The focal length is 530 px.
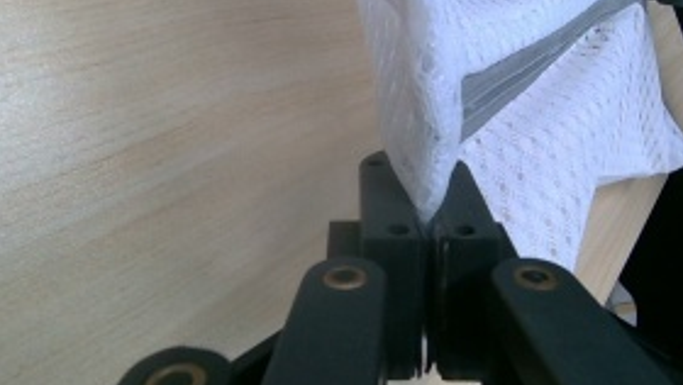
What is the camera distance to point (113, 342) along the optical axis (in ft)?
0.350

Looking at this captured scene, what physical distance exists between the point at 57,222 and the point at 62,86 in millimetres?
28

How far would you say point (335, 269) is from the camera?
0.246 feet

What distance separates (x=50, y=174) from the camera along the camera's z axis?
0.339 feet

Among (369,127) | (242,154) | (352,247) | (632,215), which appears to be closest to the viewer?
(352,247)

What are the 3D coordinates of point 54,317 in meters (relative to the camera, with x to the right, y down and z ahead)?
(-0.053, 0.023, 0.100)

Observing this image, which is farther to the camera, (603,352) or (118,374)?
(118,374)

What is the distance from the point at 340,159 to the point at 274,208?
30mm

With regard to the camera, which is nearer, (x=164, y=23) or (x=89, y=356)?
(x=89, y=356)

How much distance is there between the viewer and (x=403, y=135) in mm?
97

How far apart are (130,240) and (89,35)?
44 mm

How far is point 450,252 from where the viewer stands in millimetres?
79

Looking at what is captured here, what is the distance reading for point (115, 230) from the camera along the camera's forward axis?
0.362 ft

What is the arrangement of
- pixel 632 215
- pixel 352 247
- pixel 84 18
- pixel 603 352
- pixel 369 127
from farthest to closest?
pixel 632 215 > pixel 369 127 > pixel 84 18 > pixel 352 247 > pixel 603 352

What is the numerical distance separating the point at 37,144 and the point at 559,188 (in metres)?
0.181

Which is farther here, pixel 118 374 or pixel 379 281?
pixel 118 374

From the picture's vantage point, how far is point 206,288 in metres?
0.122

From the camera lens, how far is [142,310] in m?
0.112

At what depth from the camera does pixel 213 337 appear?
12.1 centimetres

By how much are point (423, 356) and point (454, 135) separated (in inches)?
1.50

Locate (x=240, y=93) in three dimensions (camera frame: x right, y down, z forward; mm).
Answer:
(-26, -26, 138)

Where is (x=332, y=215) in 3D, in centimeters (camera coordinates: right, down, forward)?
(-0.2, 0.6, 15.3)

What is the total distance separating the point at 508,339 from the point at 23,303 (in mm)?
84
